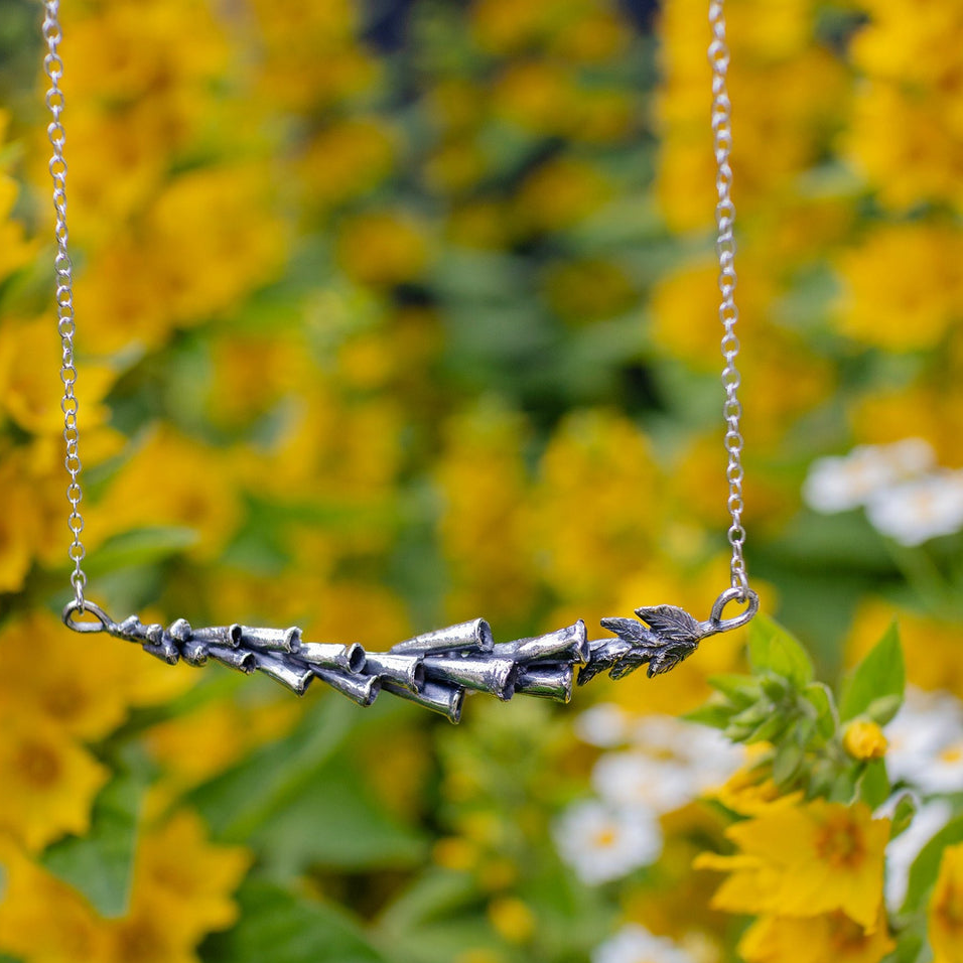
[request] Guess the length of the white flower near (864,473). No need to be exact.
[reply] 0.02 m
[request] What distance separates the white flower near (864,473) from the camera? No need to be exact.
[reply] 0.26 m
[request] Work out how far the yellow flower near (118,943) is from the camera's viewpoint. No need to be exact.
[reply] 0.20 m
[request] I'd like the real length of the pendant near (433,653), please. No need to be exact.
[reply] 0.07 m
